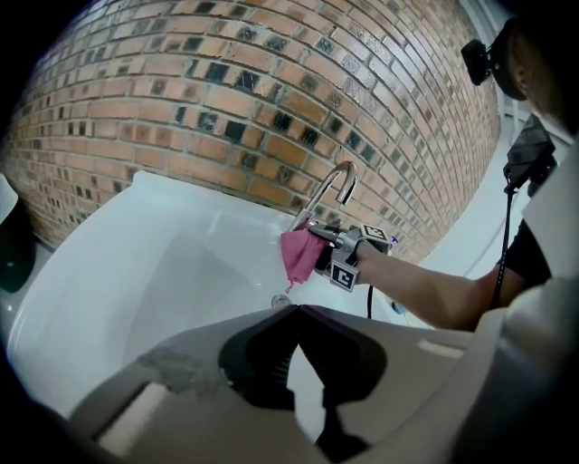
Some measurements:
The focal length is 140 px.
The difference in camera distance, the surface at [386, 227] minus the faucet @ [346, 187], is 37.3 cm.
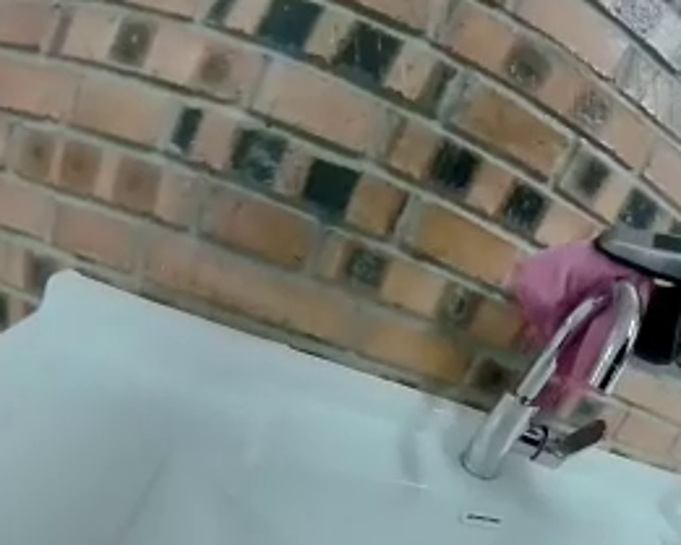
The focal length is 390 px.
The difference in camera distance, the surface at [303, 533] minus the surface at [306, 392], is -12.1 cm.
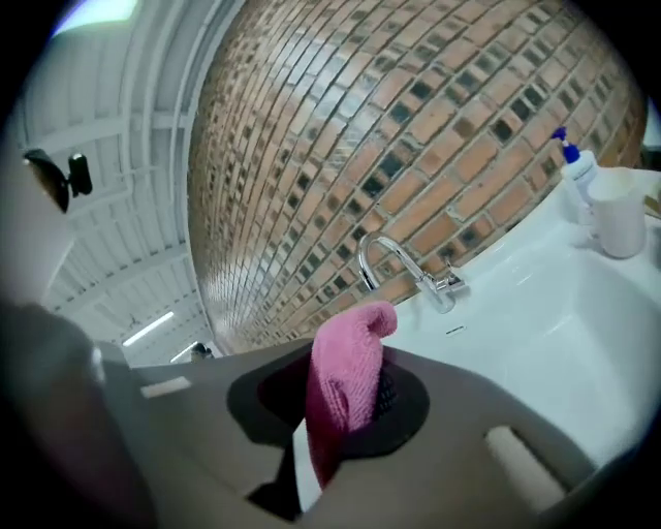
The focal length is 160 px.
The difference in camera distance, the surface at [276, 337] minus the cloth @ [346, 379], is 100.3 cm.
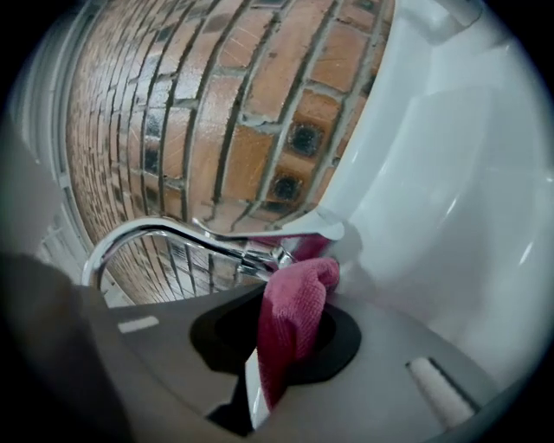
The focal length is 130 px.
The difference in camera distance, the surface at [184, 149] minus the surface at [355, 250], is 3.3 cm.
